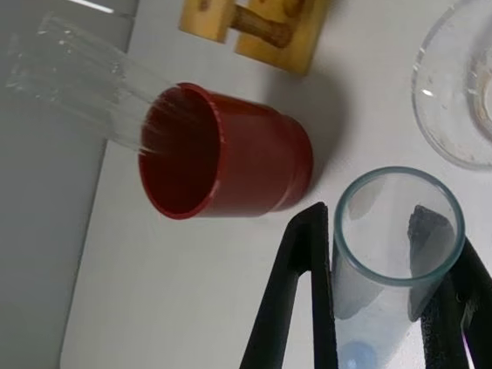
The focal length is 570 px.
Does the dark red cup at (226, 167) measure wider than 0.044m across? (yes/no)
yes
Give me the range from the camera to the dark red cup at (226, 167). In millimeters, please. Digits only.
320
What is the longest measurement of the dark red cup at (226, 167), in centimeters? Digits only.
10.3
